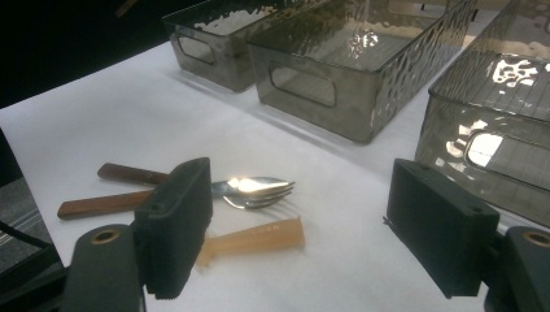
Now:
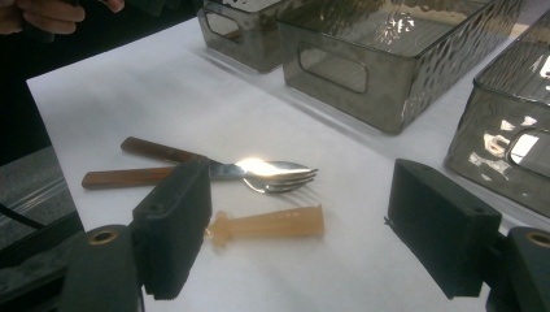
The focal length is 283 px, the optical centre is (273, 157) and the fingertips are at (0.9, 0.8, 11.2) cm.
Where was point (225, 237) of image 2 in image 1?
[208, 255]
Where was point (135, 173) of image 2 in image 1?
[114, 199]
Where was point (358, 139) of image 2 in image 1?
[332, 150]
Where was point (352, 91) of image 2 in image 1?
[322, 105]
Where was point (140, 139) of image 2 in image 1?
[118, 165]
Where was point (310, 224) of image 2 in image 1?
[291, 235]
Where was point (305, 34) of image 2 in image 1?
[274, 54]
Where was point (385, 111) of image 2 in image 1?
[355, 122]
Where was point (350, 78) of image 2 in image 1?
[320, 93]
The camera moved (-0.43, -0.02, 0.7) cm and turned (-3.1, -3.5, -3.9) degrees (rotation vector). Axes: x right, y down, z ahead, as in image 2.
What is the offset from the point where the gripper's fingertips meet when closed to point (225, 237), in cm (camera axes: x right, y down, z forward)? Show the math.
In image 1: (208, 255)
Lens distortion: small
Without the rotation = (208, 255) rotated by (3.1, 3.5, 3.9) degrees = (221, 233)
Disparity in x = 221 - 225 = -4 px, too small to triangulate
Depth ≈ 20.3 cm
Right of the camera = (x - centre x) × depth / focal length = (225 - 273) × 20.3 / 283 = -3.4 cm
Down from the camera = (y - centre y) × depth / focal length = (237 - 157) × 20.3 / 283 = 5.7 cm
From the fingertips = (right, down, depth) - fingertips = (-3.4, 5.7, 20.3) - (0.9, 0.8, 11.2) = (-4.3, 4.9, 9.1) cm
Between the fingers? no
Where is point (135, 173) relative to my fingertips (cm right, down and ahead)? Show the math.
In image 1: (114, 199)
Lens distortion: small
Without the rotation = (114, 199) rotated by (3.1, 3.5, 3.9) degrees = (135, 172)
Disparity in y = 172 - 173 = -1 px, too small to triangulate
Depth ≈ 25.3 cm
Right of the camera ≈ -12.5 cm
Down from the camera ≈ 1.5 cm
From the fingertips = (right, down, depth) - fingertips = (-12.5, 1.5, 25.3) - (0.9, 0.8, 11.2) = (-13.4, 0.7, 14.1) cm
Between the fingers? no
